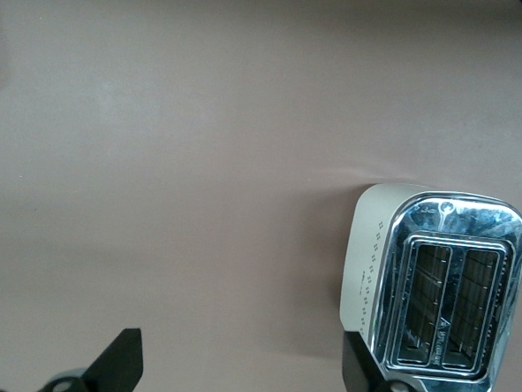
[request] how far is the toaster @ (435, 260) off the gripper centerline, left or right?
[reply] right 197 mm
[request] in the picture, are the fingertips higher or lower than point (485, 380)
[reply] higher
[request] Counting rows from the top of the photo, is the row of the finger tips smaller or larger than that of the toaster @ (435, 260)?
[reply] larger
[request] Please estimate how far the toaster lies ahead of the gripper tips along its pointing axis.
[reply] about 208 mm
